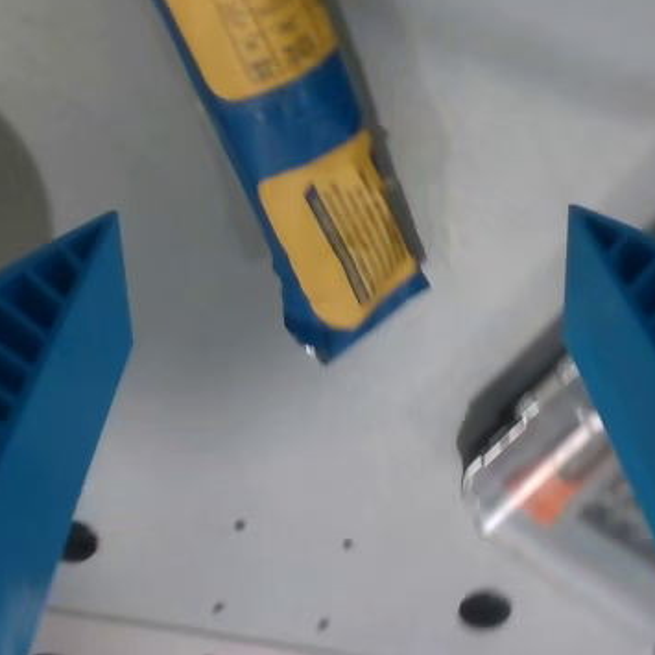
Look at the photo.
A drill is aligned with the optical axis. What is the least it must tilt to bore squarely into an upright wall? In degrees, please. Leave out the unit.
59
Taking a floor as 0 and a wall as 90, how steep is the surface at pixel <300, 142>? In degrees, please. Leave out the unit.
3
